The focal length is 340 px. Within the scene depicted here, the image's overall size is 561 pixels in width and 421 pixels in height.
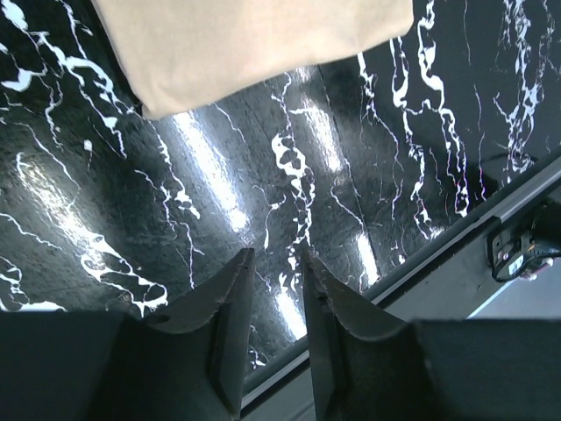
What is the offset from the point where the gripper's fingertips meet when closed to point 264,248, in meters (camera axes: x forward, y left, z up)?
(0.155, 0.014, -0.012)

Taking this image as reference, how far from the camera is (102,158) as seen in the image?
22.7 cm

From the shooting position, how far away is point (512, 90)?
1.282 feet

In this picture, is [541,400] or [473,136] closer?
[541,400]

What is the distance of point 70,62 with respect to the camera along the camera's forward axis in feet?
0.670

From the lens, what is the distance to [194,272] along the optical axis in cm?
28.1

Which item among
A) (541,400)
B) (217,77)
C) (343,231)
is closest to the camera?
(541,400)

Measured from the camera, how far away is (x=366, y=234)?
35.5 cm

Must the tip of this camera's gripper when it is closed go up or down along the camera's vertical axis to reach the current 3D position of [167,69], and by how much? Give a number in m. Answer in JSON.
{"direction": "up", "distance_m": 0.106}

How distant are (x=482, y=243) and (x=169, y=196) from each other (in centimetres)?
40.5

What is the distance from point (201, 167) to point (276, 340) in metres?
0.191

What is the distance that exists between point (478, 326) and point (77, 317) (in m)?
0.039

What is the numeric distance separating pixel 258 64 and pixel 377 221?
0.666 feet

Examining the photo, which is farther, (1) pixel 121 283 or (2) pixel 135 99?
(1) pixel 121 283

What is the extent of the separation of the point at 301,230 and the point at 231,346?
0.774 ft

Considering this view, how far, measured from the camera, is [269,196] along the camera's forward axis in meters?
0.291

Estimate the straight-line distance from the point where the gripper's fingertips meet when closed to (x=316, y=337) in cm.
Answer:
6.1

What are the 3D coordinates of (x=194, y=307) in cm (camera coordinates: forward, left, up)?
(8.2, 2.1, -2.2)

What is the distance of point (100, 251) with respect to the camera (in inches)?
9.60

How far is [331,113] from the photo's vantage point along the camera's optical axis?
0.295 meters

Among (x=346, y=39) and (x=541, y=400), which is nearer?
(x=541, y=400)

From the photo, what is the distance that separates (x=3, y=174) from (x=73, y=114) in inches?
2.17

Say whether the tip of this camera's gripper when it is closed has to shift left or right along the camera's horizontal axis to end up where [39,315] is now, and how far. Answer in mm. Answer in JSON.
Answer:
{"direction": "left", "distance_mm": 22}

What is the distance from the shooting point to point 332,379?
0.064m

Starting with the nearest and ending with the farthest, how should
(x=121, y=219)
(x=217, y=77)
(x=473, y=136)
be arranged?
1. (x=217, y=77)
2. (x=121, y=219)
3. (x=473, y=136)

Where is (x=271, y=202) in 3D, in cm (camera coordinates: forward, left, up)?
(29.4, 0.9, 1.0)

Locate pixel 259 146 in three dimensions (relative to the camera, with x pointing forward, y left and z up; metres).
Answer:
(0.274, 0.018, 0.054)
